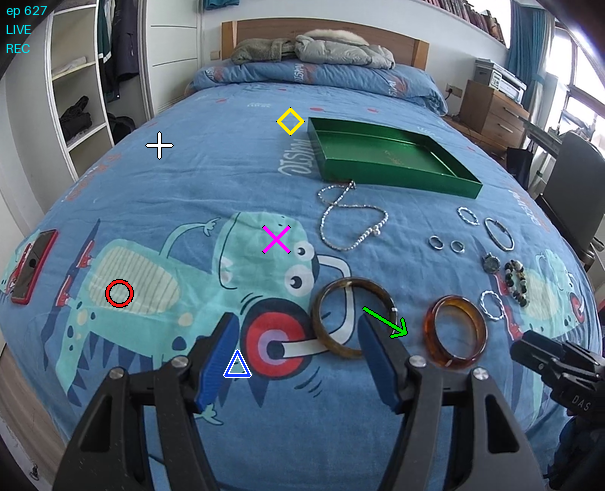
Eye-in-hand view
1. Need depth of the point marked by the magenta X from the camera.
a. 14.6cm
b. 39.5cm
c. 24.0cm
c. 24.0cm
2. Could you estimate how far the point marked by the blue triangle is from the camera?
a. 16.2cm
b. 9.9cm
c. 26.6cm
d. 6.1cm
a. 16.2cm
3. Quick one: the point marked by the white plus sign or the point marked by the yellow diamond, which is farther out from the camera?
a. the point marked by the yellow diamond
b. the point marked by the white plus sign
a. the point marked by the yellow diamond
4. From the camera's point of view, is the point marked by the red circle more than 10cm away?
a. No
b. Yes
b. Yes
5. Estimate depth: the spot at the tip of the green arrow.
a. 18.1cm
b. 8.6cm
a. 18.1cm
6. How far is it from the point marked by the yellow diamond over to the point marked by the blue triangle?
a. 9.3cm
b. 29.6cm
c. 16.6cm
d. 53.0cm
d. 53.0cm
